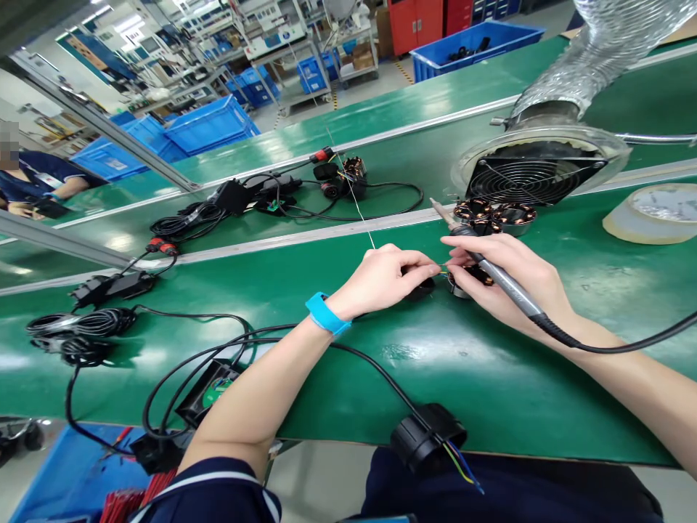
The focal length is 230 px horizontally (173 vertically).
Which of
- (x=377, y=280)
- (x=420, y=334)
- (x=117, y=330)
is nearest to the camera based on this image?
(x=377, y=280)

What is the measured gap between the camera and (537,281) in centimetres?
18.7

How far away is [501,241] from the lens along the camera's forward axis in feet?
0.674

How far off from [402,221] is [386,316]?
233 mm

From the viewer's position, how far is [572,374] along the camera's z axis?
0.798 feet

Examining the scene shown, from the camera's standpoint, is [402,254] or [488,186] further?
[488,186]

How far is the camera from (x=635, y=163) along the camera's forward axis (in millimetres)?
372

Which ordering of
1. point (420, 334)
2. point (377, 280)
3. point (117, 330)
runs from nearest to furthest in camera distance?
point (377, 280) → point (420, 334) → point (117, 330)

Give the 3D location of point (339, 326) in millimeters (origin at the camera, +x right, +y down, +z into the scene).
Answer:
(-9, 88, 234)

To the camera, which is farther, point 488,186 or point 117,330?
point 117,330

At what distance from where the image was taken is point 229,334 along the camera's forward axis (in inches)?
18.14

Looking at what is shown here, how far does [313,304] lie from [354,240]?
0.762 ft

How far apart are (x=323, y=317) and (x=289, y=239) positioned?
0.325 m

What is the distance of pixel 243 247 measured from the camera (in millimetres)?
539

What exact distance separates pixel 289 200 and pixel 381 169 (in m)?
0.256

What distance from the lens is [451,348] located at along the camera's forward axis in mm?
285

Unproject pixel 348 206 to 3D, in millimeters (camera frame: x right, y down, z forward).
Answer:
(-1, -165, 520)

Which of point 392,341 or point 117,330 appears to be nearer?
point 392,341

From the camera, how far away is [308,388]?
305 millimetres

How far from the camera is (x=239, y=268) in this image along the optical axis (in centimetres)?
50.3

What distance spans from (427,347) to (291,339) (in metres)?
0.174

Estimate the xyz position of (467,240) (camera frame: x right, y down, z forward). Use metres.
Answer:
(0.110, -0.026, 0.213)

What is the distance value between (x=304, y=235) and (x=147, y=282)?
411 mm
